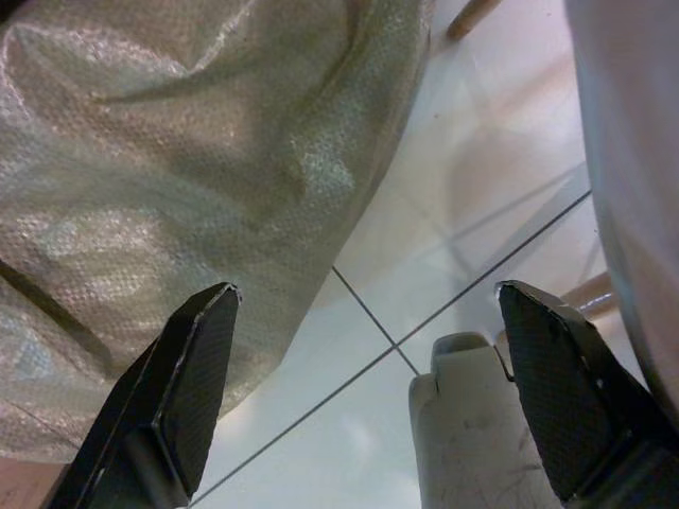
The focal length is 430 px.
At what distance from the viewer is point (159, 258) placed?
20.6 cm

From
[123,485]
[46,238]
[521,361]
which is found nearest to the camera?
[123,485]

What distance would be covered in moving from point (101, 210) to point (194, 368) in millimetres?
137

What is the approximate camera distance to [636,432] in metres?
0.066

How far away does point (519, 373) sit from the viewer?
10.2cm

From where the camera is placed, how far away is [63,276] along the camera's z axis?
0.603 ft

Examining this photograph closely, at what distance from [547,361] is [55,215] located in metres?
0.187

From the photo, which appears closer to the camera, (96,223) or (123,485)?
(123,485)

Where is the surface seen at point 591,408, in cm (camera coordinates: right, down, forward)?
(4.3, 2.7, 7.4)

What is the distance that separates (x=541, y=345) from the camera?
0.091 meters

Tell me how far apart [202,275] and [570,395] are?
18.3 cm

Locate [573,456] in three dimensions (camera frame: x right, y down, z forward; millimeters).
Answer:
(42, 37, 78)

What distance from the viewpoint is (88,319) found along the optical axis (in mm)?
192

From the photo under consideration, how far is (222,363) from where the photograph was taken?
10.0 centimetres

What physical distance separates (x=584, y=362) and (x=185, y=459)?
0.074 metres

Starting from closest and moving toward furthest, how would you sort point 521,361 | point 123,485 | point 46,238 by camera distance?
point 123,485, point 521,361, point 46,238

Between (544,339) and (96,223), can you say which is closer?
(544,339)

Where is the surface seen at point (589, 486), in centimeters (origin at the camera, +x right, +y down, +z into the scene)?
(4.2, 4.0, 7.3)

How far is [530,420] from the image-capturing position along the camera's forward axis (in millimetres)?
95

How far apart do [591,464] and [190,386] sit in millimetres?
71

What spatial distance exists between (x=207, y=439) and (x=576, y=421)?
0.072m

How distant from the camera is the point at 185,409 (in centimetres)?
7.7

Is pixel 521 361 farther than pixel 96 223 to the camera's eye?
No
